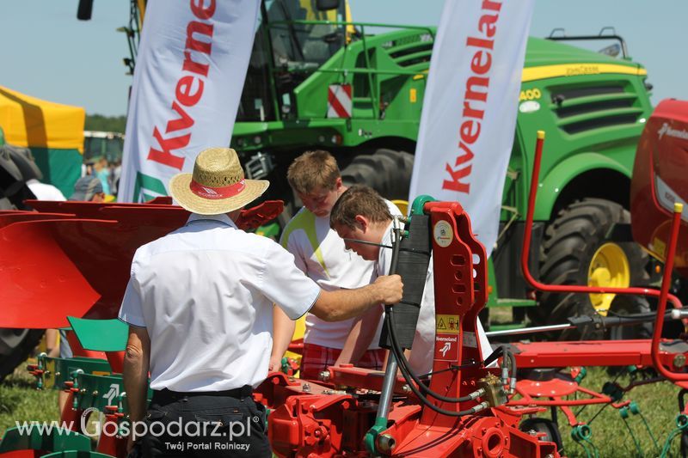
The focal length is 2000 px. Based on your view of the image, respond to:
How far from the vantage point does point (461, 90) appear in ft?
44.5

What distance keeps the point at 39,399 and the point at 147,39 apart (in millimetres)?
2834

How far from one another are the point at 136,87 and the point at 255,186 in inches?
242

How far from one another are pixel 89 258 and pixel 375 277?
4.28ft

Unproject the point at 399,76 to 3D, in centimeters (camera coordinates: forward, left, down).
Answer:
(1762, -49, -135)

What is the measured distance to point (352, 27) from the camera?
59.5ft

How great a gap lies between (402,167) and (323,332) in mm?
7134

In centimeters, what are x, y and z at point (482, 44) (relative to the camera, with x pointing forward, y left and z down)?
(1358, -94, -126)

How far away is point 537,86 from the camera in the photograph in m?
17.5

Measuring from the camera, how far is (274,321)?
9.02 m

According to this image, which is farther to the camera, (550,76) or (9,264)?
(550,76)

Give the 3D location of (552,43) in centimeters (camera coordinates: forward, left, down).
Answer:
(1916, -200, -178)

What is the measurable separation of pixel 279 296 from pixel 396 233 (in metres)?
0.97

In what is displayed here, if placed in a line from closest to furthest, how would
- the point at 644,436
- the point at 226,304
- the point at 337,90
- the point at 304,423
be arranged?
the point at 226,304 → the point at 304,423 → the point at 644,436 → the point at 337,90

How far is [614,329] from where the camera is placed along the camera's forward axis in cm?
1571

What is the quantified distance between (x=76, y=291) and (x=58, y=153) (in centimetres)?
1483

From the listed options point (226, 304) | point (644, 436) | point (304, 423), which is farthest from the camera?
point (644, 436)

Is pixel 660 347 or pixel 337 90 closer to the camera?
pixel 660 347

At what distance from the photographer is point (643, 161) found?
13.2 m

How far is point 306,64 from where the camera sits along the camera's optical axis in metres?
16.9

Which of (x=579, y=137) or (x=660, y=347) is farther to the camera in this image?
(x=579, y=137)

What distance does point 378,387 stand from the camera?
791cm

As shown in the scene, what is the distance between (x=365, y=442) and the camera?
6.96 meters
